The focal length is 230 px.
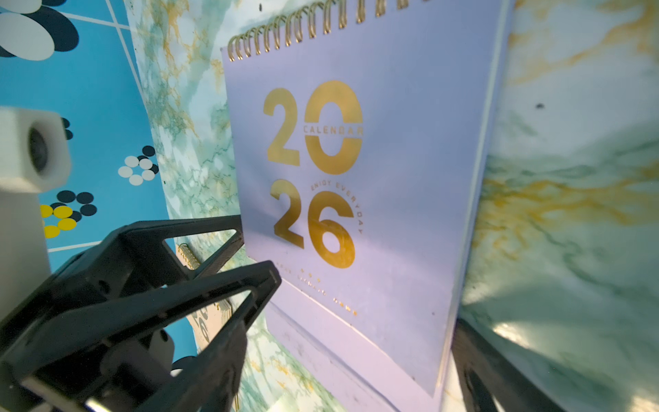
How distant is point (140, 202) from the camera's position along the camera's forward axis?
1.285 ft

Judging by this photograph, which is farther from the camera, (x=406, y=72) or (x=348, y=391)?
(x=348, y=391)

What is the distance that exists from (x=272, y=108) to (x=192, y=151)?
16.8 cm

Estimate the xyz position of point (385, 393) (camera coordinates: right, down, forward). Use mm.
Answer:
(24, 100, 128)

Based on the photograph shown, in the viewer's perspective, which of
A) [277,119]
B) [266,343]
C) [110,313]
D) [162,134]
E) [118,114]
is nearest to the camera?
[110,313]

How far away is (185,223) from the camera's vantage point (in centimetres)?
17.1

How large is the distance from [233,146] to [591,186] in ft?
0.657

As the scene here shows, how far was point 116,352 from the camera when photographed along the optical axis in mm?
90

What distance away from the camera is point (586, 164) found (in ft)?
0.203

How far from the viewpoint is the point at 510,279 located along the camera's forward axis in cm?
7.9

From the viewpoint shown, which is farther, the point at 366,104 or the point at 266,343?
the point at 266,343

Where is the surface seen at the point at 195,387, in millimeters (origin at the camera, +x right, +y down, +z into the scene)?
(-47, 55, 73)

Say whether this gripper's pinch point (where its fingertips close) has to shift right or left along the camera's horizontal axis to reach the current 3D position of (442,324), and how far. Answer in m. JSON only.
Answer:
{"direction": "right", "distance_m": 0.040}

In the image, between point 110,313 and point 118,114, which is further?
point 118,114

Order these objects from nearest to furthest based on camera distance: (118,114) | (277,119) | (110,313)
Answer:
(110,313) → (277,119) → (118,114)

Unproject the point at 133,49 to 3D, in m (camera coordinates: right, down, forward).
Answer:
(-0.311, -0.211, 0.342)

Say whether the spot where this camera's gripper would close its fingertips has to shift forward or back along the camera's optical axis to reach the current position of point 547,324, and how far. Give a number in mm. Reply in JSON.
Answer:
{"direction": "back", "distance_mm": 20}

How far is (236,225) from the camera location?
0.189m

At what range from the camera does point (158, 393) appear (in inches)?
2.58

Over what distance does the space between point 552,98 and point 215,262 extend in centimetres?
21.6

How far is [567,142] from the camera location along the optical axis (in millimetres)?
63

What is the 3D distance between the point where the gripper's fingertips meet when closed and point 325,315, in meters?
0.053

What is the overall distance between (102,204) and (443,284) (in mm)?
498

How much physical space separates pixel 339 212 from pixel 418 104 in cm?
5.6

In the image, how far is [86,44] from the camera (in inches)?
12.35

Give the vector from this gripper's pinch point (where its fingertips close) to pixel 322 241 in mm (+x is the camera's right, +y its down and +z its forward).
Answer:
(-11, -30, 31)

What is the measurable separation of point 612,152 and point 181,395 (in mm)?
133
